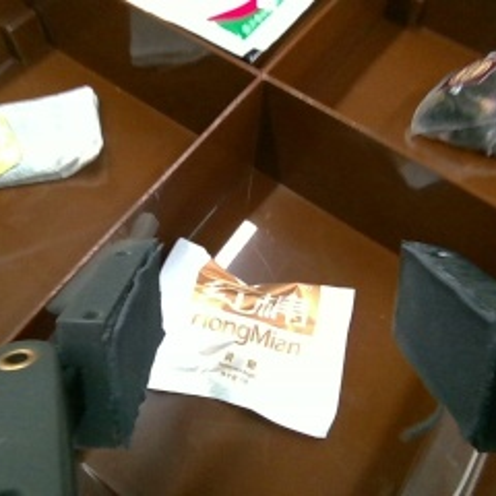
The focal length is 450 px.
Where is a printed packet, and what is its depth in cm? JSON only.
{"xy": [253, 346], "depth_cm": 14.4}
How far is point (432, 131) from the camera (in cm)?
18.8
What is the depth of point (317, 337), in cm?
14.6
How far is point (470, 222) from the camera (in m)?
0.135
